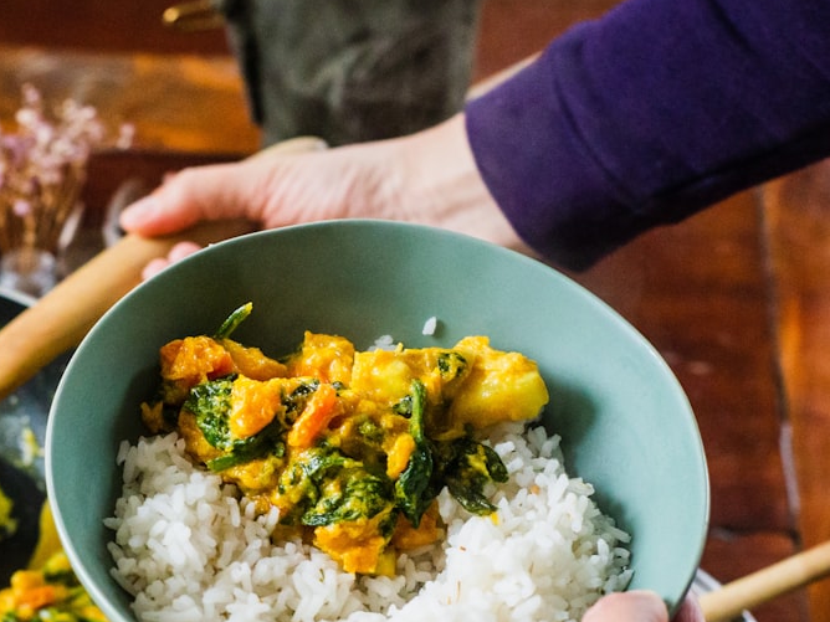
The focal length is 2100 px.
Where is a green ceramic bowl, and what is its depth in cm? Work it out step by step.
Pixel: (369, 304)
Edge pixels: (56, 399), (692, 419)
Size in pixels = √((692 - 56)² + (419 - 399)²) = 636 px
Physical size ≈ 20.1 cm
Depth = focal length × physical size / size in pixels = 2100 × 20.1 / 636 = 66.4 cm
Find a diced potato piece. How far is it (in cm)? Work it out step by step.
Pixel: (497, 387)
Edge pixels: (456, 389), (546, 387)
Size in pixels = √((546 - 456)² + (389 - 387)²) = 90 px
Physical size ≈ 2.8 cm
Depth = focal length × physical size / size in pixels = 2100 × 2.8 / 90 = 65.3 cm
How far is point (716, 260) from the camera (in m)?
0.968
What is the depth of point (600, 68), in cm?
79.8
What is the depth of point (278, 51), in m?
0.955
